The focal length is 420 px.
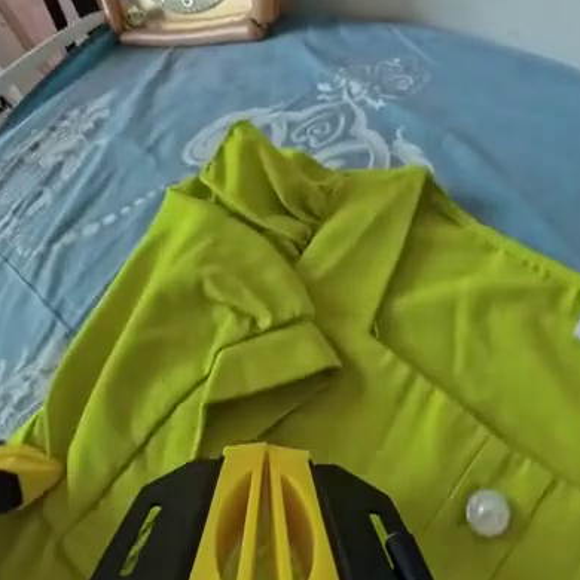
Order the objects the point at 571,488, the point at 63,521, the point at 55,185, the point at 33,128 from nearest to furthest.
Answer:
1. the point at 571,488
2. the point at 63,521
3. the point at 55,185
4. the point at 33,128

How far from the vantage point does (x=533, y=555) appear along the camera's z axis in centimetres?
14.6

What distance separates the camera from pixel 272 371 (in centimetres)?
22.1

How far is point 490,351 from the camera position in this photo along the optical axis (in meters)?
0.217

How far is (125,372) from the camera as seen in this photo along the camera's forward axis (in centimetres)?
22.4

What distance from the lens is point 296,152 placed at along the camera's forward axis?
325mm

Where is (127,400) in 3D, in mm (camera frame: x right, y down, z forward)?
(-92, 57, 218)

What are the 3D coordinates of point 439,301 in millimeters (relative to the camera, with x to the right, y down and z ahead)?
(87, 3, 242)

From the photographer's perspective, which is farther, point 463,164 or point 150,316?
point 463,164

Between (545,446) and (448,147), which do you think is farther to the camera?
(448,147)

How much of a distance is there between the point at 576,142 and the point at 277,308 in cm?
31.2

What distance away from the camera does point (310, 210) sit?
28.9 cm

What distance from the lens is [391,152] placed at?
0.351 metres

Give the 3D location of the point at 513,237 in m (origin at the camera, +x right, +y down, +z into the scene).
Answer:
(0.147, -0.045, 0.269)

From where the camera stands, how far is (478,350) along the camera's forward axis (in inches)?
8.62

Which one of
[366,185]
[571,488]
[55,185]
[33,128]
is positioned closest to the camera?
[571,488]

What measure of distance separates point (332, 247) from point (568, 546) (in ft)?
0.698

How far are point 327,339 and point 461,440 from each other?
0.090m

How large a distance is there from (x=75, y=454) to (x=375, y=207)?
245mm

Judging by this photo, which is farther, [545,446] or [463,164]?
[463,164]

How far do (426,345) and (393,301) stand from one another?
0.035 meters

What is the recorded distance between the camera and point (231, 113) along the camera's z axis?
0.457 m

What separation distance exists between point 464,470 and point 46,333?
32.3cm
